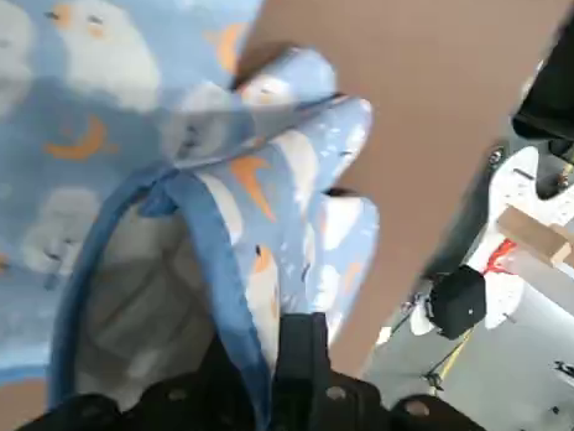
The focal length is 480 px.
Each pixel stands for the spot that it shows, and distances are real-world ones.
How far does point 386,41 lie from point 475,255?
1.73 m

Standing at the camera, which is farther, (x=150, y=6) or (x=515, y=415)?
(x=515, y=415)

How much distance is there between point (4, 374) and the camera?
0.813 feet

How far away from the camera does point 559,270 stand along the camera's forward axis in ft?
6.01

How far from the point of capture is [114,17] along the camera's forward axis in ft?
0.61

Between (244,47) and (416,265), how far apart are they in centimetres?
27.1

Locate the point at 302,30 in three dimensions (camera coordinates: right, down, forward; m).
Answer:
(0.008, -0.099, 0.250)

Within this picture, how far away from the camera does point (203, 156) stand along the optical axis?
24.3 centimetres

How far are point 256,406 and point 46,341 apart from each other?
0.18 m

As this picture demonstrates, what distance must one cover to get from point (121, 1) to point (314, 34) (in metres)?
0.11

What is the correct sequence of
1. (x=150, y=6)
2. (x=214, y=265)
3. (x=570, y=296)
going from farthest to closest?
(x=570, y=296), (x=150, y=6), (x=214, y=265)

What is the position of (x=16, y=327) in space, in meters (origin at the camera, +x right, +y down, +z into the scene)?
(-0.131, 0.054, 0.238)

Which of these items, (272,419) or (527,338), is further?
(527,338)

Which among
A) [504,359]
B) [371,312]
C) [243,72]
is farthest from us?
[504,359]

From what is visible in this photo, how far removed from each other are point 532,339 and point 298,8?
3456 mm

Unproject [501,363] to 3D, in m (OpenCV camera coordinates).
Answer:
(1.371, 0.942, 3.045)

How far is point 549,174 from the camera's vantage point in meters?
1.99

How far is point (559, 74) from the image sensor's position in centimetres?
94.9

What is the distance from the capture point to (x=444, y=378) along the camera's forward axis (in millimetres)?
2639

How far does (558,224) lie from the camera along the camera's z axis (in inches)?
81.81

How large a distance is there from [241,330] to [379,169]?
24.4 centimetres

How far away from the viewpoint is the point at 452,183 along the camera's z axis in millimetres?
395

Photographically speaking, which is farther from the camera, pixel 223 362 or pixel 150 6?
pixel 150 6
